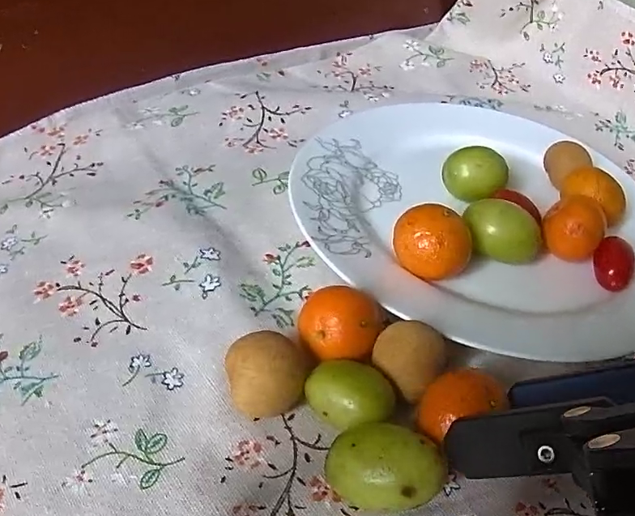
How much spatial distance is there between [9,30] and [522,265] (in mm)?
301

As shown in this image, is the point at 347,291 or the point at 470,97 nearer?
the point at 347,291

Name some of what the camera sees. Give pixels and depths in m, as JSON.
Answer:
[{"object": "floral tablecloth", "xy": [2, 327], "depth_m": 0.232}, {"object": "big green fruit", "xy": [383, 466], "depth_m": 0.170}]

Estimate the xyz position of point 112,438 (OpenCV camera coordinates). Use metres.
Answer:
(-0.072, 0.061, 0.196)

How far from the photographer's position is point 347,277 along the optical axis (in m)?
0.239

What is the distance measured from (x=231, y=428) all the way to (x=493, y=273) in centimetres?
13.6

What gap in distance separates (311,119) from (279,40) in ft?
0.301

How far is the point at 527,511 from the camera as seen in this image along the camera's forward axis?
0.181 m

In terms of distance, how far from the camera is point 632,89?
387 mm

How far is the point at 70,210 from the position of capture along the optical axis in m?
0.288

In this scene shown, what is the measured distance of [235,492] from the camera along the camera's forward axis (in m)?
0.184

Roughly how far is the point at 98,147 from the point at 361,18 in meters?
0.223

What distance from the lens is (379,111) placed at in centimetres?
35.5

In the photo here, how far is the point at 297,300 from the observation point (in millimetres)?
253

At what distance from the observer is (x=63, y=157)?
321 millimetres

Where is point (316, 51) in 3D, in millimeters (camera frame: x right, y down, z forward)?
(-1, -153, 428)

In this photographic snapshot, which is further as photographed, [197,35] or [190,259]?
[197,35]

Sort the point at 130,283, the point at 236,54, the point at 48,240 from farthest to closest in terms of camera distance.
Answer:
the point at 236,54
the point at 48,240
the point at 130,283
